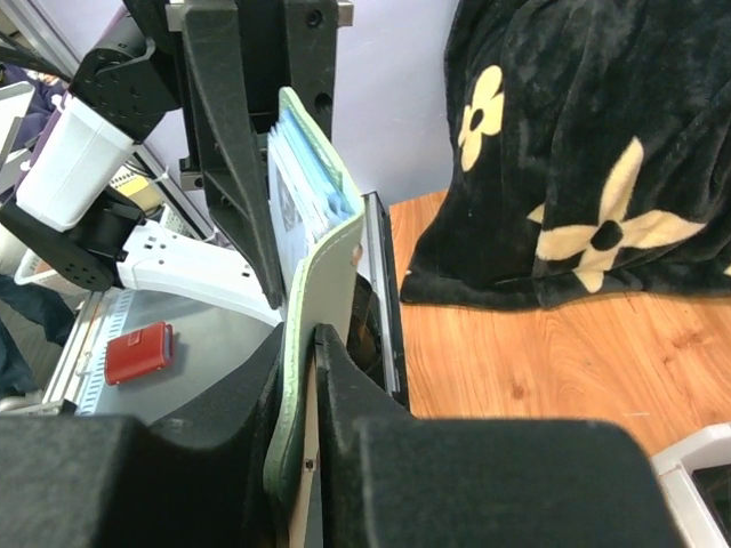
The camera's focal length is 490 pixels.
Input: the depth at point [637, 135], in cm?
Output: 45.0
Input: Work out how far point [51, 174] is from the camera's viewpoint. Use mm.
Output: 382
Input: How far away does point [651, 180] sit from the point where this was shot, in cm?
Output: 45.9
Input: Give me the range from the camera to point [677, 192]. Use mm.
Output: 454
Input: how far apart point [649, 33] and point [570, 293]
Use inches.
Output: 10.2
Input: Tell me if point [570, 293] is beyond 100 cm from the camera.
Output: no
